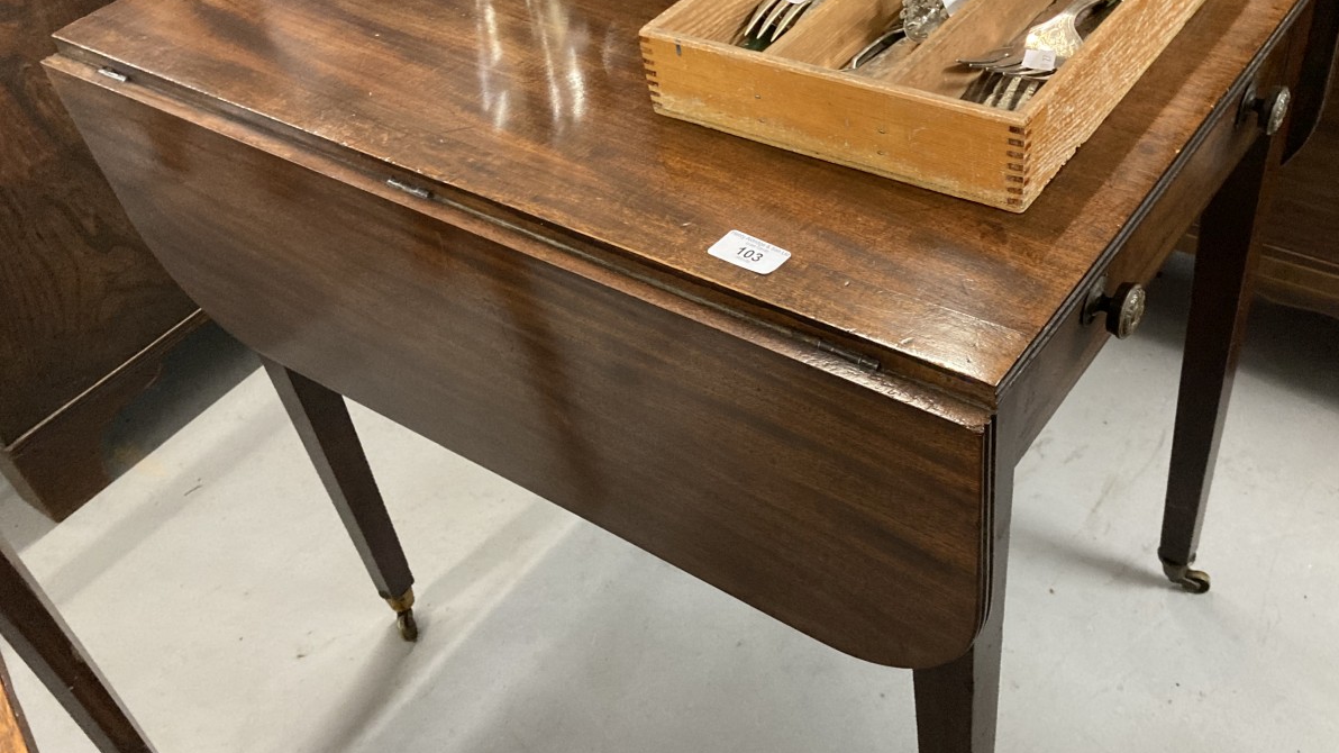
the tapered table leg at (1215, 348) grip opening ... 0.05 m.
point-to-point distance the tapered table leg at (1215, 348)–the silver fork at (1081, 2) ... 0.50 m.
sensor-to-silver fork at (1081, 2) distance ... 1.33 m.
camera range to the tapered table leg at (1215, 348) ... 1.71 m.
